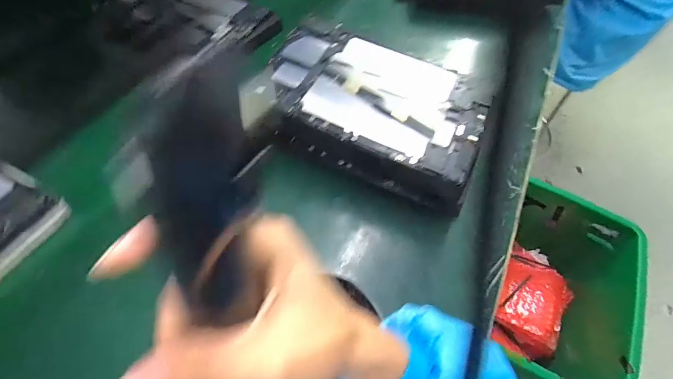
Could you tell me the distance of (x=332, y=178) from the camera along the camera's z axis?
0.394m

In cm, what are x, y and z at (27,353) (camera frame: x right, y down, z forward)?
(-27.5, 14.6, 31.1)

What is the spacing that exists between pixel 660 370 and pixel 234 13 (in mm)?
1247

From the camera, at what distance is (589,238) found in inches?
22.87

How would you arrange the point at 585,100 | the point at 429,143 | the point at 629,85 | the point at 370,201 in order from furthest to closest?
the point at 585,100 → the point at 629,85 → the point at 370,201 → the point at 429,143

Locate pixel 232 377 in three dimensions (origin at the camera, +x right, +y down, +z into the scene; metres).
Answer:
(-0.040, 0.073, 0.135)

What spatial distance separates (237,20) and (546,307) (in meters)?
0.672

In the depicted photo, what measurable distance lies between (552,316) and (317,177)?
469 millimetres

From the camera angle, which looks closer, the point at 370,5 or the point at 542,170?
the point at 370,5

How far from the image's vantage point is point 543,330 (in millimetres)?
558

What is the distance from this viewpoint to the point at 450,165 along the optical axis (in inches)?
13.34

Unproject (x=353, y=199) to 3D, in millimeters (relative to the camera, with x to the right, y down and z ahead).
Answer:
(19, 11, 391)

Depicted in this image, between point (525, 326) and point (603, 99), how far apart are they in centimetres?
101.8

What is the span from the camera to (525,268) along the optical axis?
25.14 inches

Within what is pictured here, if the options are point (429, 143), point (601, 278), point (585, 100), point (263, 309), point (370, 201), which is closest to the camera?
point (263, 309)

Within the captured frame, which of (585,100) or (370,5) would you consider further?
(585,100)

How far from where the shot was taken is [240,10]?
539 millimetres

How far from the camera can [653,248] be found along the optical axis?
1114mm

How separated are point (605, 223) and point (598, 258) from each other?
70 mm

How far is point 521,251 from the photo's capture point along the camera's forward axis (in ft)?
2.190

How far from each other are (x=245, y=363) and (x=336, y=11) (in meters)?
0.594

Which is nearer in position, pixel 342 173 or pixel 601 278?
pixel 342 173

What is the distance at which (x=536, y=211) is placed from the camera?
2.221ft
